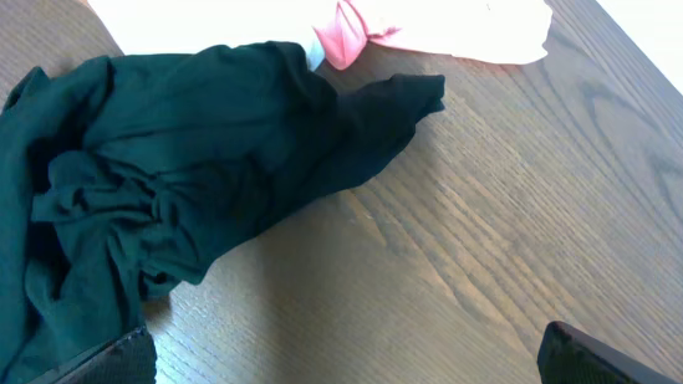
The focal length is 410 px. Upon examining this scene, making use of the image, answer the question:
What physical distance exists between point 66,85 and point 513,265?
325mm

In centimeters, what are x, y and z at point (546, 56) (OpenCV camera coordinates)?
(19.3, -12.7, 38.1)

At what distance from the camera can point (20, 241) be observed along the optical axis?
159mm

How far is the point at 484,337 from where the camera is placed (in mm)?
310

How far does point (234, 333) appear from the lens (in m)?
0.25

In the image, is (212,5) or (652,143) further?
(652,143)

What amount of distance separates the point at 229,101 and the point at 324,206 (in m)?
0.10

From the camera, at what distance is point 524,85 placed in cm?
36.5

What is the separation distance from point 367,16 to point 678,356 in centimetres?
42.4

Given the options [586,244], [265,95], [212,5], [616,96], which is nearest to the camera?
[265,95]

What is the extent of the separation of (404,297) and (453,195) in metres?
0.09

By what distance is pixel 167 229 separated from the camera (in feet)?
0.66

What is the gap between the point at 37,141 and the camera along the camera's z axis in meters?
0.17

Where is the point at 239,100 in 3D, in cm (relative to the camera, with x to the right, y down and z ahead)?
(-5.3, -4.8, 21.3)

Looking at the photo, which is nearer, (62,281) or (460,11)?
(62,281)

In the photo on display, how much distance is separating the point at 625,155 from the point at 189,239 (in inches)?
16.13

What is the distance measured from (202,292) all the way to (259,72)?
135mm

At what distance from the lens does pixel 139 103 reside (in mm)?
205

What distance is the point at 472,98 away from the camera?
0.34 metres

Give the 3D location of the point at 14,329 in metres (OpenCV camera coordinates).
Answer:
(-0.134, 0.057, 0.162)

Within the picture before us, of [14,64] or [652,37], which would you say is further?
[652,37]

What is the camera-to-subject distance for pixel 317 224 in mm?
278

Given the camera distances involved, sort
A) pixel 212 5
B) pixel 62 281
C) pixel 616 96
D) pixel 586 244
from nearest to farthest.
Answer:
pixel 62 281 → pixel 212 5 → pixel 586 244 → pixel 616 96
